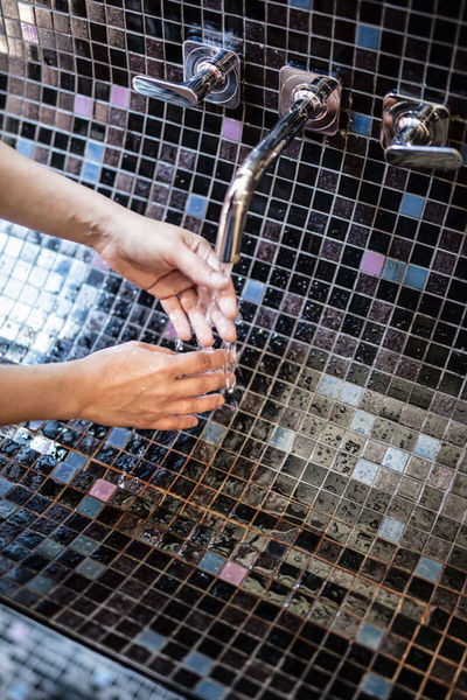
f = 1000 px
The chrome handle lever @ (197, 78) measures 61 mm across.
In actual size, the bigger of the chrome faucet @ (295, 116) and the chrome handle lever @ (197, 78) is the chrome faucet.
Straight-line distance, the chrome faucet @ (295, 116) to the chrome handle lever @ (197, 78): 113 mm.
